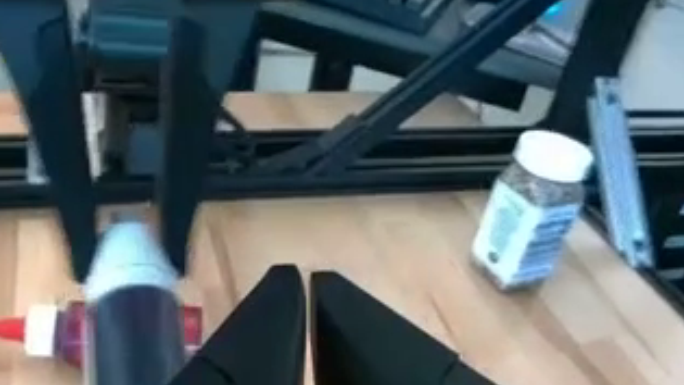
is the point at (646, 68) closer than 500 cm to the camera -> yep
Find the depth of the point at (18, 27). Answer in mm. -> I'd say 123 mm.
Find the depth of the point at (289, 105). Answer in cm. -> The point at (289, 105) sits about 67.5 cm away.
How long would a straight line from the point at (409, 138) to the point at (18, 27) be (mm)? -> approx 524 mm
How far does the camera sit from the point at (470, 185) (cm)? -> 61.7 cm from the camera.
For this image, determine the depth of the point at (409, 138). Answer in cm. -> Estimated at 63.4 cm.
